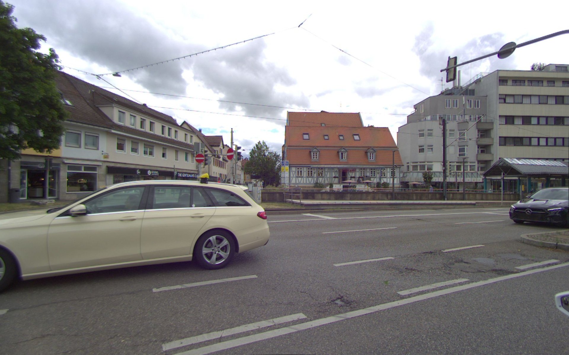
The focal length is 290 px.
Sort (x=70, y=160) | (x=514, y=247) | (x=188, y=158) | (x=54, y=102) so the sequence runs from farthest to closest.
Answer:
(x=188, y=158) → (x=70, y=160) → (x=54, y=102) → (x=514, y=247)

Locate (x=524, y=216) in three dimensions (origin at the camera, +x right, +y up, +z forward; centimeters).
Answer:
(974, -147, 1197)

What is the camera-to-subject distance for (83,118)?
26448 millimetres

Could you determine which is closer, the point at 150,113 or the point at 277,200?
the point at 277,200

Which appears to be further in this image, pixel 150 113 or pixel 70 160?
pixel 150 113

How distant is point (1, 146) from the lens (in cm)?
1709

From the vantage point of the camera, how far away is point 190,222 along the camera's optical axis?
4.72m

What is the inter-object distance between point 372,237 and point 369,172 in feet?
149

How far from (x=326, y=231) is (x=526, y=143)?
210 feet

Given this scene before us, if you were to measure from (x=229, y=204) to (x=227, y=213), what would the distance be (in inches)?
5.6

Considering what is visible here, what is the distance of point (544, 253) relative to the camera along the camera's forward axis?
6219 millimetres

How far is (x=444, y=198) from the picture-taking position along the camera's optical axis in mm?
25830

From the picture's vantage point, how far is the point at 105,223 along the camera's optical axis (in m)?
4.22

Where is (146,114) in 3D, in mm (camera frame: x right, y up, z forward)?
(-17096, 7635, 35510)

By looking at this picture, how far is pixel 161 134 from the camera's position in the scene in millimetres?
38626

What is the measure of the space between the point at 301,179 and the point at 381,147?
14357 millimetres

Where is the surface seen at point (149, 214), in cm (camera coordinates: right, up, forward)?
(-212, -51, 450)

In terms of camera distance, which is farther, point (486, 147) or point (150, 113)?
point (486, 147)

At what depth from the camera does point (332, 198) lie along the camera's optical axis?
70.6 ft

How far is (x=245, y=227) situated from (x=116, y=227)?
6.56 ft

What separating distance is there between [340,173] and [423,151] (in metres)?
20.5

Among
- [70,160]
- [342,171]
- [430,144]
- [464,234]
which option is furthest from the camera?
[430,144]

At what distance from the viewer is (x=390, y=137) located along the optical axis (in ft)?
164
